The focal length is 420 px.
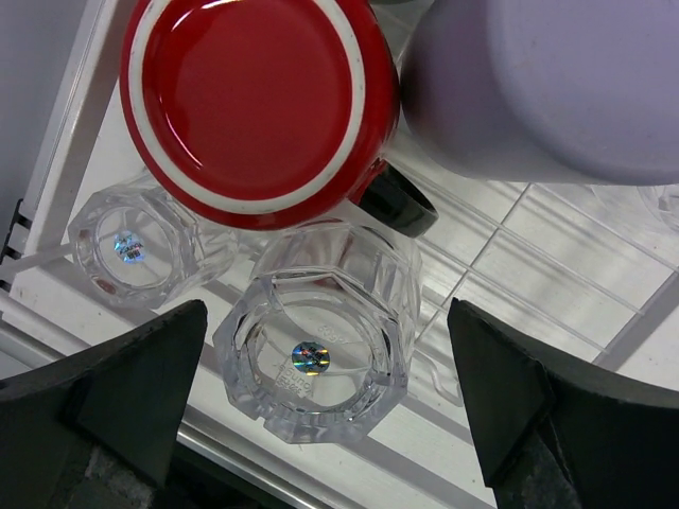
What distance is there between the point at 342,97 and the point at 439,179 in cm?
14.1

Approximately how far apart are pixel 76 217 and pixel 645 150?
0.572ft

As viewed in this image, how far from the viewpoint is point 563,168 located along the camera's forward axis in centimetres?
7.9

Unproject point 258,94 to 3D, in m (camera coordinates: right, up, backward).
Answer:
(-0.025, 0.047, -0.118)

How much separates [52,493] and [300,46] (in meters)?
0.11

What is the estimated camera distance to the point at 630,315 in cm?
25.1

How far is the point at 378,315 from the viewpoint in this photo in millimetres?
132

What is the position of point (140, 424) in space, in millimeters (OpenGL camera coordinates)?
(-50, -41, -100)

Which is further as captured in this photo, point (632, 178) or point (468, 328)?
point (468, 328)

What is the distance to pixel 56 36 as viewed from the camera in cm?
26.3

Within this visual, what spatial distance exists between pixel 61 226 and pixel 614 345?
0.38 metres

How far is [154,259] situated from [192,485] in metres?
0.23

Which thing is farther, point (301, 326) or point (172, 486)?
point (172, 486)

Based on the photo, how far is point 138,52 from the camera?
0.12 metres

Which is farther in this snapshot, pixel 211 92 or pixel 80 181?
pixel 80 181

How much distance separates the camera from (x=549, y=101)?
0.07 metres

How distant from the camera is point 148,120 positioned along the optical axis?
0.12 m

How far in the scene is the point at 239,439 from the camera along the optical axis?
0.31m

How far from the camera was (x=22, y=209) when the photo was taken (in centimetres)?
30.5

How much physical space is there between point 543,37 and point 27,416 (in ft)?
0.35

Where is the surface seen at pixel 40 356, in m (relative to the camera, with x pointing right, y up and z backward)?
(-0.232, -0.075, -0.310)

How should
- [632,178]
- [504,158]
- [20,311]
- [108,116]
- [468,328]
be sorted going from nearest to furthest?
[632,178] → [504,158] → [468,328] → [108,116] → [20,311]

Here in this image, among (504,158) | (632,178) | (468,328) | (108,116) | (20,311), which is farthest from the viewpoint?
(20,311)
